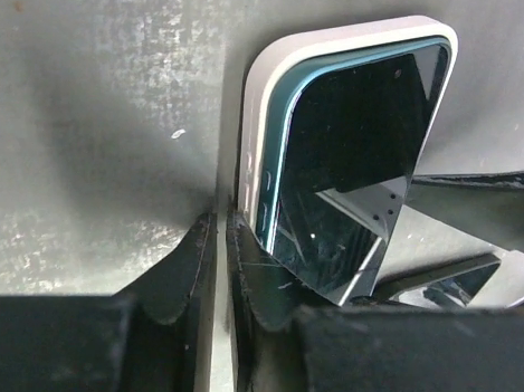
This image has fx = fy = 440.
(1) lateral offset of the phone near 356,166 from the gripper fingers (centimeters)?
Solution: right 4.5 centimeters
(2) How far in front of the tool tip does the phone near 356,166 sit along the tool axis, ignoring sideways offset (centimeters)?
Solution: about 1.1 centimeters
